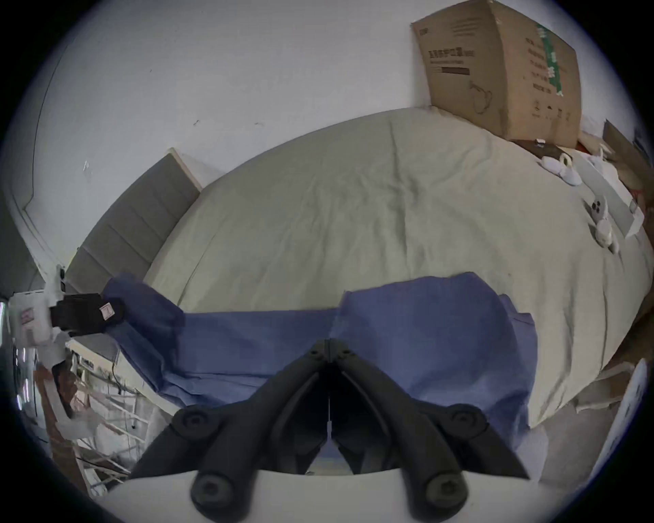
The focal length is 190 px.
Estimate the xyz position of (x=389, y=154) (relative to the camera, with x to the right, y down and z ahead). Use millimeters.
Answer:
(159, -272, 427)

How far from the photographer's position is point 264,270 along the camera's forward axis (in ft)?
1.062

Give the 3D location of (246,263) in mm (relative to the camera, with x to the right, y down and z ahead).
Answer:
(-155, 3, 354)

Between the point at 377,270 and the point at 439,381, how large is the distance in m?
0.152

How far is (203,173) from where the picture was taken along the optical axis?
40.46 inches

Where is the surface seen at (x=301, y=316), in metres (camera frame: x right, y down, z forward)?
(-0.031, 0.068, 0.234)

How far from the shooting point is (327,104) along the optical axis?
0.773 m

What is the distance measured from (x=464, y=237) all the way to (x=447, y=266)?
0.194 ft

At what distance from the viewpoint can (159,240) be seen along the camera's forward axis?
0.741 meters

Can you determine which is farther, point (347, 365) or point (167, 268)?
point (167, 268)

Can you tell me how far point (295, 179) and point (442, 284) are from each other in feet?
1.515

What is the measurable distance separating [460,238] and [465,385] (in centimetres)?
18.6

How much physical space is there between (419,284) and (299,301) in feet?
0.513

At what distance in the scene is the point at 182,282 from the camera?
418 millimetres

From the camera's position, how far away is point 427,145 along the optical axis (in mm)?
405

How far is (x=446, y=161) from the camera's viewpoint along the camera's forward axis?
0.339 m

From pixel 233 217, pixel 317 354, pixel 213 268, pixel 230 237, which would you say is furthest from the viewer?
pixel 233 217

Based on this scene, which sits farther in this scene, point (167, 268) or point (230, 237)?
point (167, 268)

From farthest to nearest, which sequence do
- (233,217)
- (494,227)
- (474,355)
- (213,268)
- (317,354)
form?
(233,217), (213,268), (494,227), (474,355), (317,354)

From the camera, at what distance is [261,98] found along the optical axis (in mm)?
721

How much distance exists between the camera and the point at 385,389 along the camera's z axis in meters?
0.062

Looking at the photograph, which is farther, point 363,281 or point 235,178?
point 235,178

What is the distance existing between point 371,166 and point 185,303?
535mm
